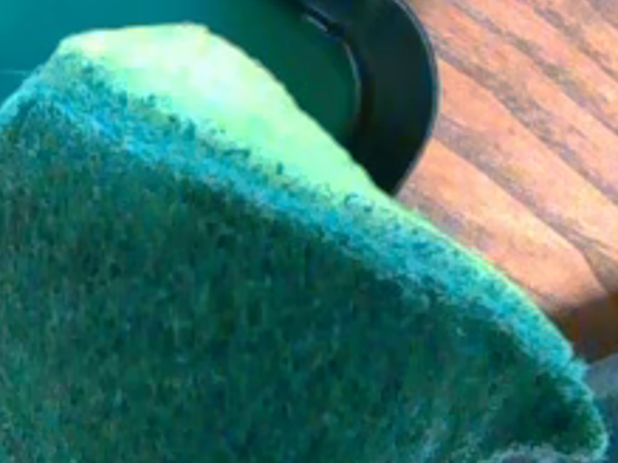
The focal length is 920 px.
Tell me how far into the scene the spot at pixel x=334, y=416 sits, measured from the camera.
A) 0.143 m
B) 0.037 m
C) 0.278 m
D) 0.073 m

D) 0.073 m

Tell me how far into the scene the spot at pixel x=119, y=357 sits, measured from the camera.
A) 0.074 m
B) 0.134 m

A) 0.074 m

Tell me how far into the scene the spot at pixel x=588, y=74 sits, measured from the camera.
A) 0.115 m
B) 0.247 m
C) 0.053 m

B) 0.247 m

Tell me how far into the scene the spot at pixel x=210, y=292 sits, measured from the camera.
A) 0.072 m
B) 0.035 m

A) 0.072 m

Tell me how far into the scene the spot at pixel x=396, y=167 sits, measured from the camera.
A) 0.114 m
B) 0.206 m
C) 0.063 m

B) 0.206 m

Tell me how far into the scene the spot at pixel x=579, y=103 sits, measured from the camera.
A) 0.164 m
B) 0.248 m

B) 0.248 m

